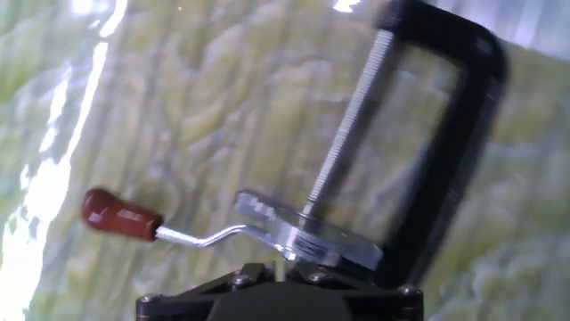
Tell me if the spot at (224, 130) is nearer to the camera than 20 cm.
No
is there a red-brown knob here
Yes
